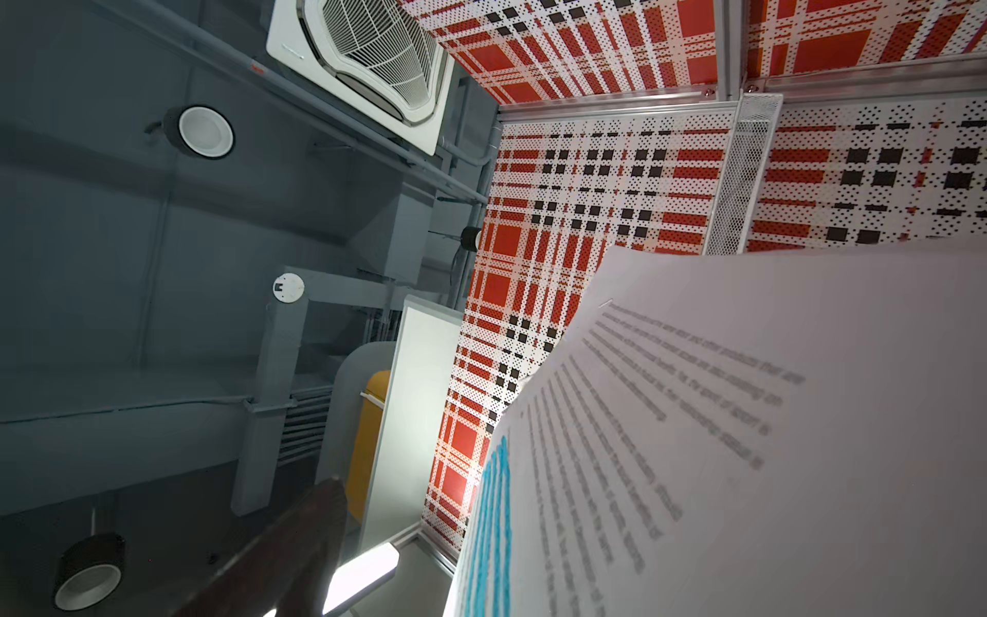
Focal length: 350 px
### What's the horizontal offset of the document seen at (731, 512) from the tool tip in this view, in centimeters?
2.9 cm to the right

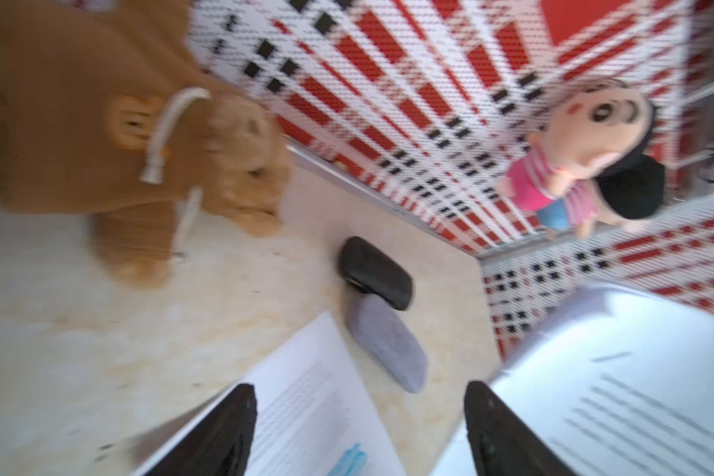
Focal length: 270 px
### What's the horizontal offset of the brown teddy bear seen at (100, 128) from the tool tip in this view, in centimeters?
15.7 cm to the left

